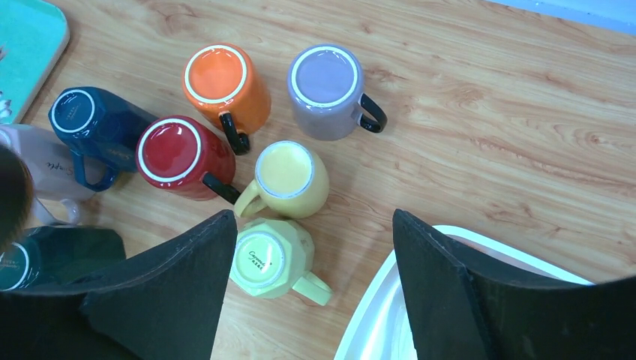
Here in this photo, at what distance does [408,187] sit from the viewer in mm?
398

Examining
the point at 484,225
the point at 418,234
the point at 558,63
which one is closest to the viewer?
the point at 418,234

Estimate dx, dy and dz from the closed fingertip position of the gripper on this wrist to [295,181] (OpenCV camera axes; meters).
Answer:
(-0.012, -0.015, 0.155)

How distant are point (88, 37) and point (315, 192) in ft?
1.403

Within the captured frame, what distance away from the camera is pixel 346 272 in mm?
385

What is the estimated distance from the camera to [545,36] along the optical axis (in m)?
0.422

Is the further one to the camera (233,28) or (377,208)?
(233,28)

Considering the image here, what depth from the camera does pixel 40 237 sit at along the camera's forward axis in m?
0.316

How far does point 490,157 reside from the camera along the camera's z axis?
39.7cm

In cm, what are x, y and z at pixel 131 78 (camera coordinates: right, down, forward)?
(-26.1, -14.2, 45.4)

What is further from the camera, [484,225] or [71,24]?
[71,24]

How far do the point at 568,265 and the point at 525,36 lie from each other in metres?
0.296

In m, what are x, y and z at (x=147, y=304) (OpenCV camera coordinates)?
(-0.038, 0.028, 0.072)

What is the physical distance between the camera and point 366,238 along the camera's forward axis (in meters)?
0.390

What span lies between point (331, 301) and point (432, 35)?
371 mm

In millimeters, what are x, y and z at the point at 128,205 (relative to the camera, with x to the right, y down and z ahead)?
(-244, 36, 420)

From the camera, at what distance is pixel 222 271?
12.7 cm

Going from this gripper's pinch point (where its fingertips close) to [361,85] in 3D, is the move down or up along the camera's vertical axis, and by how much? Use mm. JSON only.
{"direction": "up", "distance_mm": 116}

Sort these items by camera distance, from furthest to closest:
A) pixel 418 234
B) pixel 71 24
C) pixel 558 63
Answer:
pixel 71 24
pixel 558 63
pixel 418 234

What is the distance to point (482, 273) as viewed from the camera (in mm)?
75

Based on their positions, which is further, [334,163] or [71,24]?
[71,24]

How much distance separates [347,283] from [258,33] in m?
0.358

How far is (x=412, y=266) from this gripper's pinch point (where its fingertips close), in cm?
5.5

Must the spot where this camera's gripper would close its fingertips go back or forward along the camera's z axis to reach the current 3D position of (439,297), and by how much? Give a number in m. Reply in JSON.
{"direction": "back", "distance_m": 0.058}

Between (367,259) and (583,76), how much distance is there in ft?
1.191

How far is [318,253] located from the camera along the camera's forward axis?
0.391m

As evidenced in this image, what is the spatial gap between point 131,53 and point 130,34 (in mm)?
31
